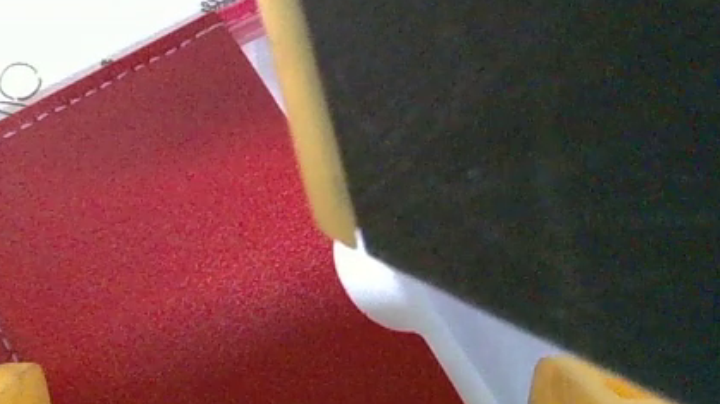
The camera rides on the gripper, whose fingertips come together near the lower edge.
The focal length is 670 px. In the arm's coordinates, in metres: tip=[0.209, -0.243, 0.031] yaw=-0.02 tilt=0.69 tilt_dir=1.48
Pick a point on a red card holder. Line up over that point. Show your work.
Red card holder: at (126, 239)
Where the gripper would land: (288, 383)
Gap right in the picture ≈ -0.025 m
Gap up in the picture ≈ 0.022 m
Picture right, in the arm's axes = (cos(yaw), sin(yaw)) = (cos(-0.02), sin(-0.02)) = (1.000, -0.020)
Picture up, in the arm's axes = (-sin(yaw), cos(yaw)) = (0.020, 1.000)
Move = gap right × picture right + gap up × picture up = -0.025 × (1.000, -0.020) + 0.022 × (0.020, 1.000) = (-0.025, 0.022) m
Goal = tip + move = (0.209, -0.243) + (-0.025, 0.022) = (0.184, -0.221) m
Distance to move = √((-0.025)² + 0.022²) = 0.033 m
Lined up before the move (within 0.02 m)? 0.033 ≥ 0.02, so no
